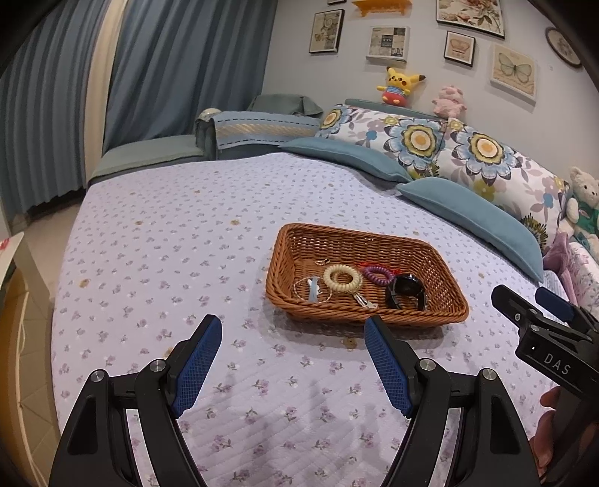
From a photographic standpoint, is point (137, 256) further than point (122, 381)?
Yes

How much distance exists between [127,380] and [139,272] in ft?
1.027

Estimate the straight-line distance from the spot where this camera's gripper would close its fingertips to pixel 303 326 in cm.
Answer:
17.3

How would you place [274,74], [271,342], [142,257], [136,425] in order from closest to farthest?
[136,425], [271,342], [142,257], [274,74]

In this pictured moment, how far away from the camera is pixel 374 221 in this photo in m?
0.622

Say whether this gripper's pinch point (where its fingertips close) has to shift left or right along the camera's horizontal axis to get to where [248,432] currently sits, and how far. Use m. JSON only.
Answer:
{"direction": "left", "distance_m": 0.043}

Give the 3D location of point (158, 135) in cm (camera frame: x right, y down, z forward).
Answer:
(-126.5, -113.1, 166.6)

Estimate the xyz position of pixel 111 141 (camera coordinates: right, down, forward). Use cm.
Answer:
(-154.3, -96.3, 129.9)

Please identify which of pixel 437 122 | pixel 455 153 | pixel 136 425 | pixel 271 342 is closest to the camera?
pixel 136 425

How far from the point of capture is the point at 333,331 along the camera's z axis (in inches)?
11.56

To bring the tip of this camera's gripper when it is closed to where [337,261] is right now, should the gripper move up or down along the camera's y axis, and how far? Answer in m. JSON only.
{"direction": "up", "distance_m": 0.026}

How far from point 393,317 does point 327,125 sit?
126.2 centimetres

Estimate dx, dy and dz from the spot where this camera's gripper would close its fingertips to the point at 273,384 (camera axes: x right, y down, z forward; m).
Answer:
(-0.022, 0.100, 0.086)

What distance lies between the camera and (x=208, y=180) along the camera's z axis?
709 mm

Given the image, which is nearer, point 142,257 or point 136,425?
point 136,425

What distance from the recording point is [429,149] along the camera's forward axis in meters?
0.848

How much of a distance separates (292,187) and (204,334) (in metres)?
0.686

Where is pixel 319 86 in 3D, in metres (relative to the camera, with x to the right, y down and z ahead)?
(0.199, -1.361, 1.480)

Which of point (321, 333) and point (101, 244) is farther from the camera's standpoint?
point (101, 244)

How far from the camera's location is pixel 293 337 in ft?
0.910

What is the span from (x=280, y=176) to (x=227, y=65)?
6.178 feet

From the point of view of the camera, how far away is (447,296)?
0.305 m

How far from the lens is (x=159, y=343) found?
224mm

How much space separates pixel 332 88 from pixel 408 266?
1641mm

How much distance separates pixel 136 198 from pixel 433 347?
0.770m

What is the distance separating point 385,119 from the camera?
0.954 metres

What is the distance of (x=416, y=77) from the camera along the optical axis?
909 mm
